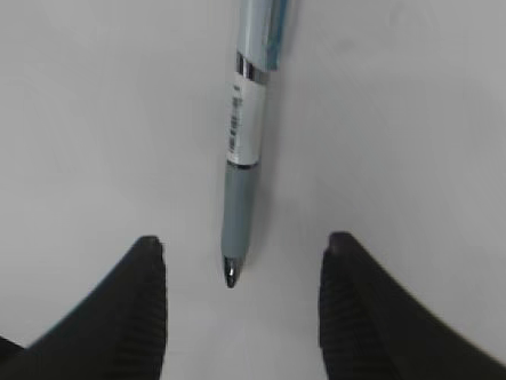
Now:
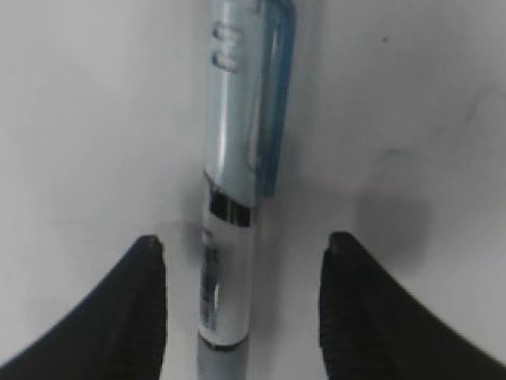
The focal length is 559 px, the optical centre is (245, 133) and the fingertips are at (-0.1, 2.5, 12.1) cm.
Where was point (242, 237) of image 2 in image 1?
[258, 91]
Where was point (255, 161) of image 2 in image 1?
[267, 44]
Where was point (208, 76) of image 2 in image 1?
out of view
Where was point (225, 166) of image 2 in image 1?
[249, 44]
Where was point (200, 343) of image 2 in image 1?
[227, 166]
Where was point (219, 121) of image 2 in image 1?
[247, 16]
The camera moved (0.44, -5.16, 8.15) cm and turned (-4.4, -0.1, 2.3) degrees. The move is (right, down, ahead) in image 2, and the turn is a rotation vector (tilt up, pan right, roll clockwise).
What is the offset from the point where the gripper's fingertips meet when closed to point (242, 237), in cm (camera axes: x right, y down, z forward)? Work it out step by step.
In image 1: (258, 91)
Lens distortion: small
Without the rotation = (258, 91) rotated by (4.4, 0.1, -2.3) degrees = (257, 47)
Disparity in y = 47 - 237 = -190 px
Pixels from centre = 47 - 133 = -86 px
Depth = (focal length * move down - pixels from centre * move ahead) / disparity = (559 * (-5.16) - (-86) * 8.15) / (-190) = (-2884.44 - (-700.9)) / (-190) = -2183.54 / (-190) = 11.5 cm
Right of the camera = (x - centre x) * depth / focal length = (242 - 245) * 11.5 / 559 = -0.1 cm
Down from the camera = (y - centre y) * depth / focal length = (237 - 133) * 11.5 / 559 = 2.1 cm
Offset = (right, down, depth) - fingertips = (-0.1, 2.1, 11.5) - (-0.1, 2.5, 12.1) = (0.0, -0.4, -0.6) cm
Would closing now pinch that exact spot? yes
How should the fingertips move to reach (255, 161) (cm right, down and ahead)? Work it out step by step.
In image 1: (267, 44)
Lens distortion: small
Without the rotation = (267, 44) rotated by (4.4, 0.1, -2.3) degrees = (264, -1)
Disparity in y = -1 - 161 = -162 px
Pixels from centre = -1 - 133 = -134 px
Depth = (focal length * move down - pixels from centre * move ahead) / disparity = (559 * (-5.16) - (-134) * 8.15) / (-162) = (-2884.44 - (-1092.1)) / (-162) = -1792.34 / (-162) = 11.1 cm
Right of the camera = (x - centre x) * depth / focal length = (255 - 245) * 11.1 / 559 = 0.2 cm
Down from the camera = (y - centre y) * depth / focal length = (161 - 133) * 11.1 / 559 = 0.6 cm
Offset = (right, down, depth) - fingertips = (0.2, 0.6, 11.1) - (-0.1, 2.5, 12.1) = (0.3, -1.9, -1.0) cm
Would closing now pinch that exact spot? no
